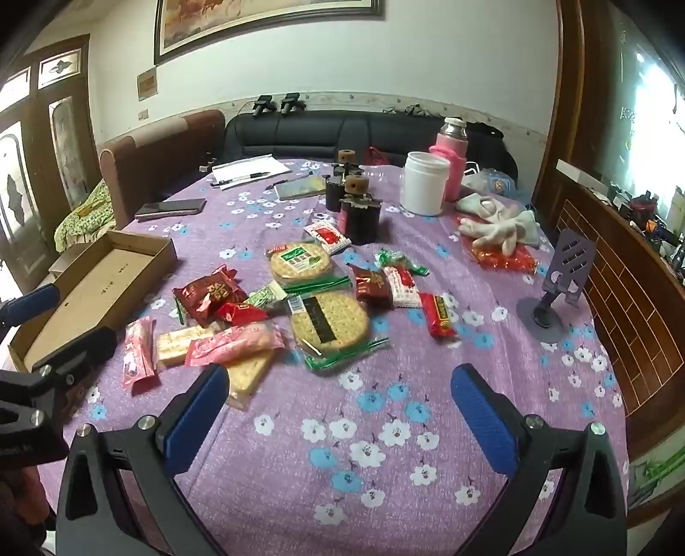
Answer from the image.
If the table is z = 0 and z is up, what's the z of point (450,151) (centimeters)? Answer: 11.5cm
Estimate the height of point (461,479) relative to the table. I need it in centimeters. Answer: 0.0cm
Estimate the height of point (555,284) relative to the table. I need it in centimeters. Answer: 6.2cm
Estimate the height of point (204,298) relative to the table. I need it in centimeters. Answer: 2.3cm
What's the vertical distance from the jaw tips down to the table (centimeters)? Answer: 9.1cm
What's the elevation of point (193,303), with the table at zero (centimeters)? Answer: 2.3cm
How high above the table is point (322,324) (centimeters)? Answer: 1.6cm
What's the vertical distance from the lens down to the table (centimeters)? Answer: 20.5cm
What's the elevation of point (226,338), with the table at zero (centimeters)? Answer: 2.4cm
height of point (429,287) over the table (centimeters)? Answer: 0.0cm
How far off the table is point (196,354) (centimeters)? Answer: 1.8cm
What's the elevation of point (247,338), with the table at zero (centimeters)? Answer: 2.4cm
